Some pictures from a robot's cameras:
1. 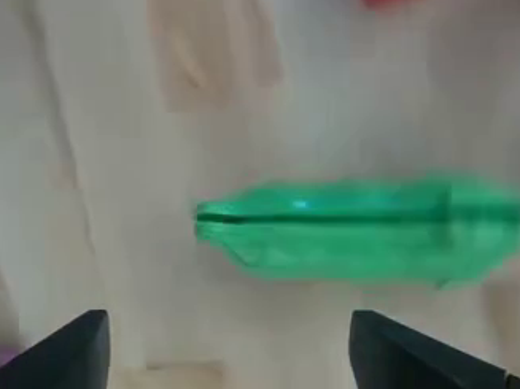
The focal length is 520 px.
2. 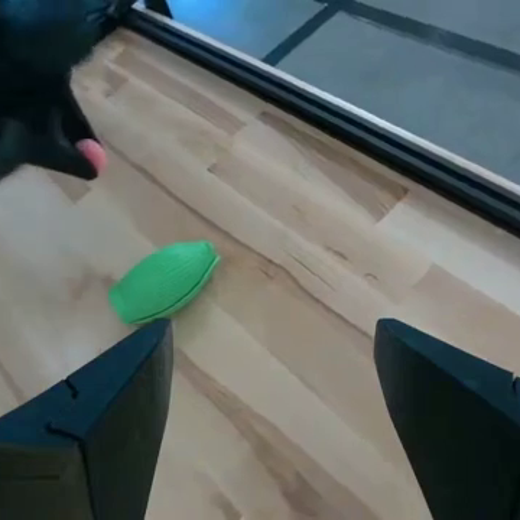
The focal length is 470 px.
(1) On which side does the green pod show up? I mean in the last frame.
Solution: Left
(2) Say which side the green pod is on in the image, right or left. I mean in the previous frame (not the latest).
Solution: Right
